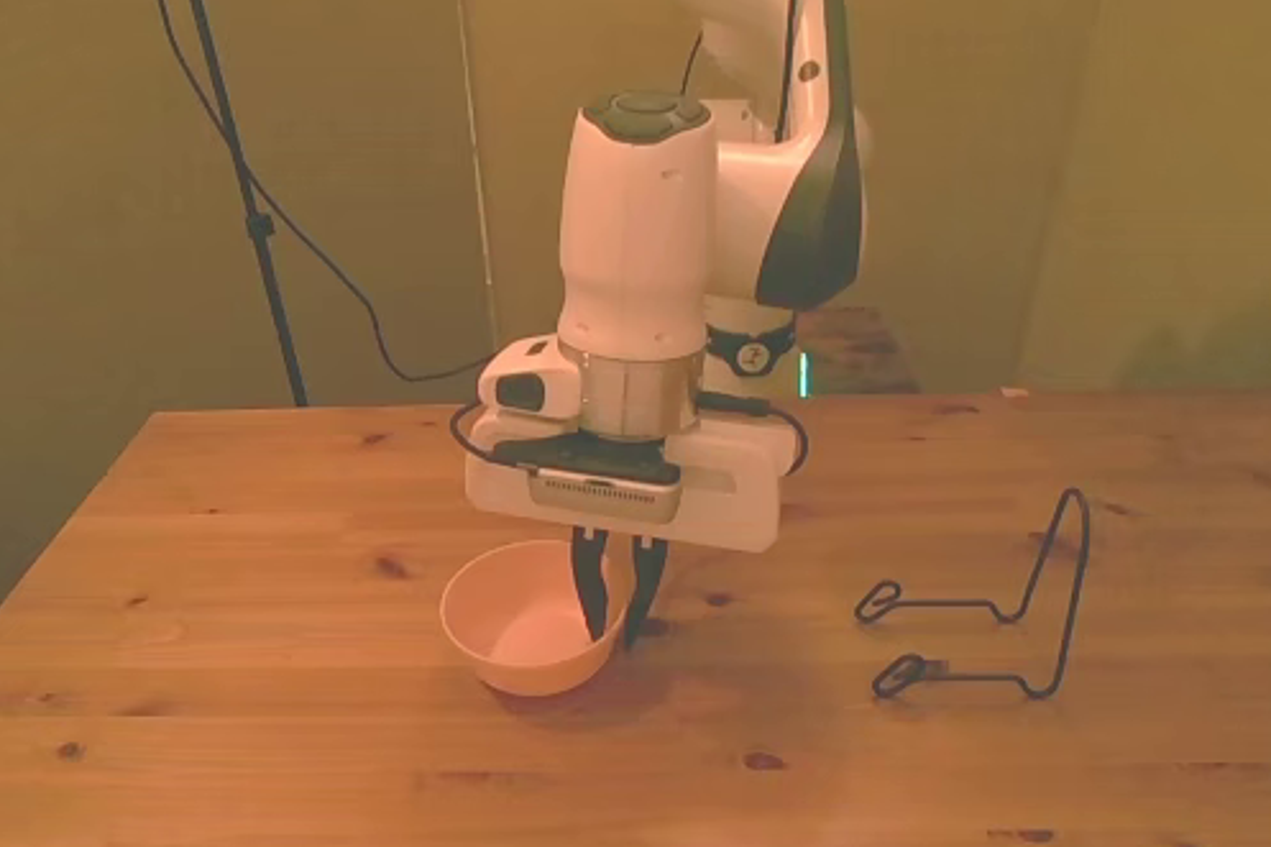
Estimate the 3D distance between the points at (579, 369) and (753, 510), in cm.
13.6
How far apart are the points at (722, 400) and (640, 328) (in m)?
0.075
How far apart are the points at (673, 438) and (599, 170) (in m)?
0.162
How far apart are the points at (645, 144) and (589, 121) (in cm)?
3.6
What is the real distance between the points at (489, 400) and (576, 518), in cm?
9.6
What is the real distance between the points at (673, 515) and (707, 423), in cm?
6.1
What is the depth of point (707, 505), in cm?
61.1
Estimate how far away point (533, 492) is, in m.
0.636
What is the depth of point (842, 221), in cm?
58.6
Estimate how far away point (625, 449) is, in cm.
59.3
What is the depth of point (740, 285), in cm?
61.6
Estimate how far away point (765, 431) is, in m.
0.596
